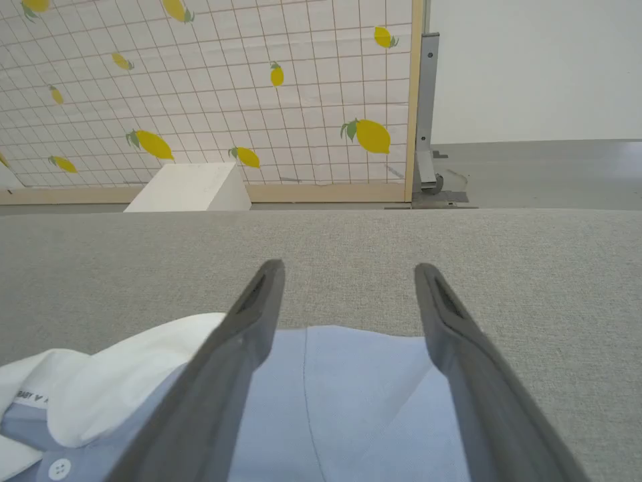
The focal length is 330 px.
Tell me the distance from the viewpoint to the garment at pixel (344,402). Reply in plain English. The garment at pixel (344,402) has a depth from the camera of 20.7 cm.
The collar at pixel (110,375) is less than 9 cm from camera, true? Nope
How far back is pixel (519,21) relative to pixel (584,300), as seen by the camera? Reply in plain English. Along the optical axis, pixel (519,21) is offset behind pixel (584,300) by 47.3 cm.
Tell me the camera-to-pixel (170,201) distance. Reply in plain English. Relative to the camera, pixel (170,201) sits at a depth of 82.6 cm.
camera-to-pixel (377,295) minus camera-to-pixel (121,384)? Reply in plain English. Subtracting the depth of pixel (121,384) from that of pixel (377,295) gives 5.1 cm.
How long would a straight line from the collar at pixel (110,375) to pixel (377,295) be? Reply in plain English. The estimated distance from pixel (377,295) to the collar at pixel (110,375) is 19.7 cm.
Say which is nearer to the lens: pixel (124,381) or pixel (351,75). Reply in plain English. Between pixel (124,381) and pixel (351,75), the lens is nearest to pixel (124,381).
